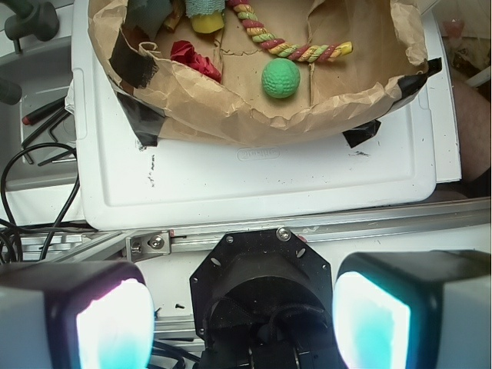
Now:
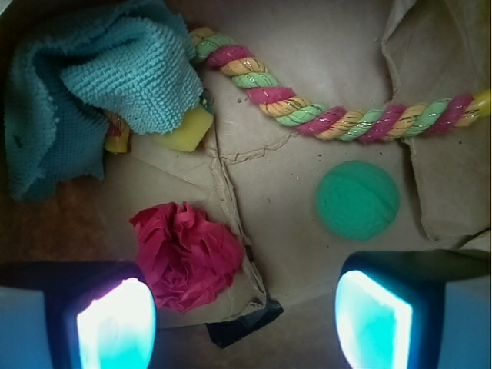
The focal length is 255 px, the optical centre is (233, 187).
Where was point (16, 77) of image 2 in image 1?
out of view
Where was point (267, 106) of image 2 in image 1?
[250, 29]
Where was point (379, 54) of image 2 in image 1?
[306, 25]
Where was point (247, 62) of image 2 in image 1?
[247, 6]
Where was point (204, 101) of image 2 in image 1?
[223, 14]
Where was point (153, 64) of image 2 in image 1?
out of view
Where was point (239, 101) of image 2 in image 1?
[237, 27]
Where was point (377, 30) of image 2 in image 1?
[309, 15]
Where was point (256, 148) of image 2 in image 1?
[239, 50]
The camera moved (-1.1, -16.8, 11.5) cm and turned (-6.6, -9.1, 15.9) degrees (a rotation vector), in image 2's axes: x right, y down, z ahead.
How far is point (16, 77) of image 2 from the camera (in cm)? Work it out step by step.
Match in image 1: out of view, so can't triangulate
Depth by eye: about 9.0 cm
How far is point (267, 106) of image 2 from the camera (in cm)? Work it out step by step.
Match in image 1: (250, 29)
Lens distortion: too large to triangulate
Depth by eye: about 13.5 cm
